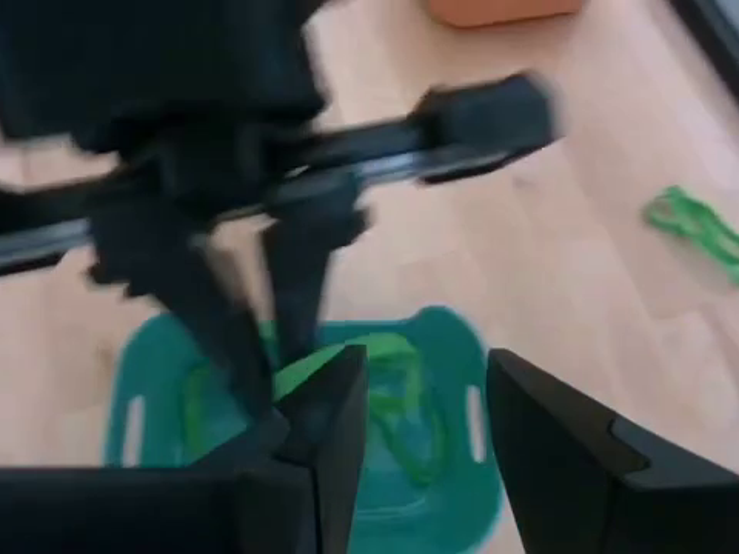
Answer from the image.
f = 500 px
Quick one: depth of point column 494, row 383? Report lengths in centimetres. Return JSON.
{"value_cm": 9.7}
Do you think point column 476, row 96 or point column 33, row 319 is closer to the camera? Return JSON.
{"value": "point column 476, row 96"}
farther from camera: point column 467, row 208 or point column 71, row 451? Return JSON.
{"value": "point column 467, row 208"}
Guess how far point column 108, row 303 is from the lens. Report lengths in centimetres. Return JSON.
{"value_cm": 27.0}
